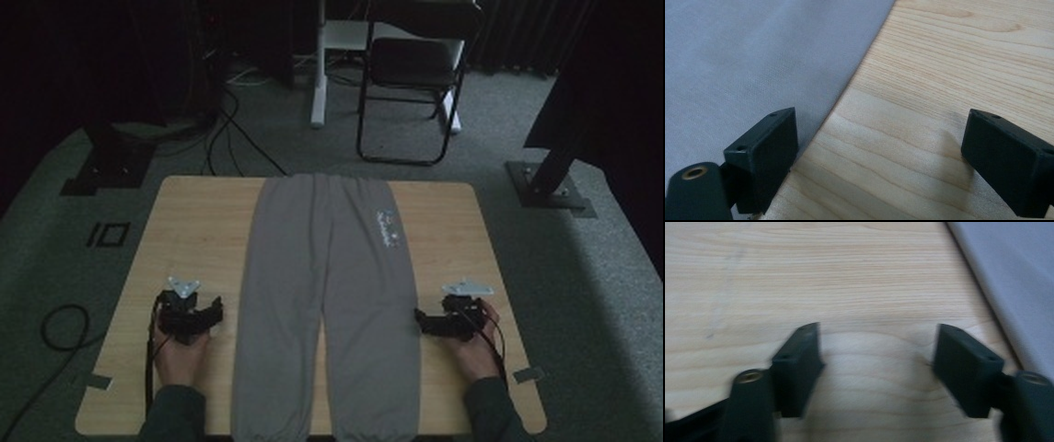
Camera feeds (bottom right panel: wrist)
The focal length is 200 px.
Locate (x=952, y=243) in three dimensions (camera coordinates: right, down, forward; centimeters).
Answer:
(7.4, -7.1, 15.8)

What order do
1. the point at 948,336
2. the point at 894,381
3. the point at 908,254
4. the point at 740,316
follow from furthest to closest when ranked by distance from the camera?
the point at 908,254 > the point at 740,316 > the point at 894,381 > the point at 948,336

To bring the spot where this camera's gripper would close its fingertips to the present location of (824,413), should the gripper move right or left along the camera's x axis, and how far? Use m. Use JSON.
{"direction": "left", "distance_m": 0.027}

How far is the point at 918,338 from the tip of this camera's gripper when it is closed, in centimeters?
2.6

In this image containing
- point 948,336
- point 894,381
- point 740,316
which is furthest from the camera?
point 740,316

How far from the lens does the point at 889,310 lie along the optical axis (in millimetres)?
127

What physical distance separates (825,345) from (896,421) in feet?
0.18

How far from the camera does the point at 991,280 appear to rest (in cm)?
13.5

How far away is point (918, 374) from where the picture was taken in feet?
0.35

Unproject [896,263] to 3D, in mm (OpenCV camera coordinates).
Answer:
(27, -51, 147)

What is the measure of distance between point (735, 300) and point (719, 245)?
63 mm

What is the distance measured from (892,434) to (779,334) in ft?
0.27

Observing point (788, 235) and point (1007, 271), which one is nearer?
point (1007, 271)

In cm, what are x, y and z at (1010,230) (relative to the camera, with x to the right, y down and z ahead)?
(12.3, -8.3, 16.1)

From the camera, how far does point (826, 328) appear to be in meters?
0.12

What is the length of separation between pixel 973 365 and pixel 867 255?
114 mm

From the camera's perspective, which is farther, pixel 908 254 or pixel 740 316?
pixel 908 254

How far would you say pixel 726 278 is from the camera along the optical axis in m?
0.14

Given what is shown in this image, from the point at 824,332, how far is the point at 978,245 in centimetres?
13.5

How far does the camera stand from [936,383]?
105mm

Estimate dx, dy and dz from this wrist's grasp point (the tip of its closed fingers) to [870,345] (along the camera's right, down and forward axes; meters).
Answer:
(-0.004, 0.000, 0.002)

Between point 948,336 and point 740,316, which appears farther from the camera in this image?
point 740,316

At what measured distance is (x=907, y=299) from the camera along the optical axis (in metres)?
0.13

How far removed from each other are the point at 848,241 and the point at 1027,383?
0.14m

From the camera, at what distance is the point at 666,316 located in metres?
0.13

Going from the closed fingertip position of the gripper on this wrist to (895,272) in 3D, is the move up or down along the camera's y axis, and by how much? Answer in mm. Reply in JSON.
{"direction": "up", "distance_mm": 51}

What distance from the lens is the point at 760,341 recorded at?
11.7cm
